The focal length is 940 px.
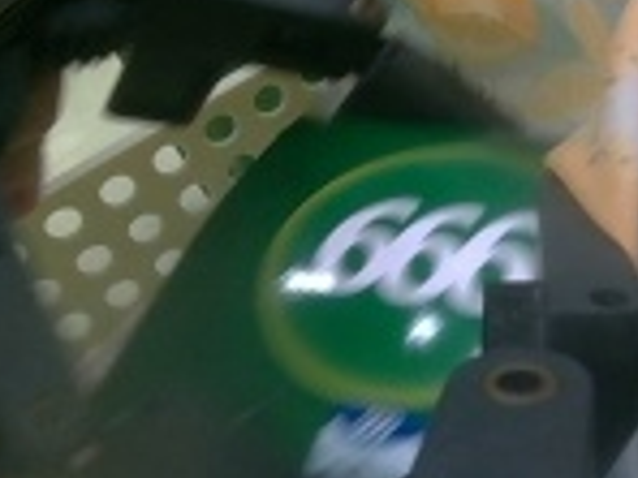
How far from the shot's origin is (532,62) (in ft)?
0.521

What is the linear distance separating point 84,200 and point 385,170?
10.9cm

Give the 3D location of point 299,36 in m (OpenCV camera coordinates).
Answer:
(-0.003, -0.038, 0.176)

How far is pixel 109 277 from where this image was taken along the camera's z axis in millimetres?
271

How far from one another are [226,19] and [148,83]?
0.022m

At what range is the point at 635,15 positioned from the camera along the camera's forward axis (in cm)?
11.5

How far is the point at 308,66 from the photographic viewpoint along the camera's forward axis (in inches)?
7.11

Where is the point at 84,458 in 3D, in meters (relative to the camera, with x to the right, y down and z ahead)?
(-0.025, 0.024, 0.113)

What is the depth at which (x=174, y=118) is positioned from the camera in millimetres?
195

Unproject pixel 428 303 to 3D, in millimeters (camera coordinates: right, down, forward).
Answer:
(17, 10, 141)

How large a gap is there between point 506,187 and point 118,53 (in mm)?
72

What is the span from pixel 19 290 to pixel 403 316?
51 millimetres

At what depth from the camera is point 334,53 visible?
0.176 meters

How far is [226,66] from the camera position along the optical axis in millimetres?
182

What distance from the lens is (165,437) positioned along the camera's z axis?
0.115 metres

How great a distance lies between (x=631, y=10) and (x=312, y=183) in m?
0.073

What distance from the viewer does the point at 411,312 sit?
14.1 centimetres
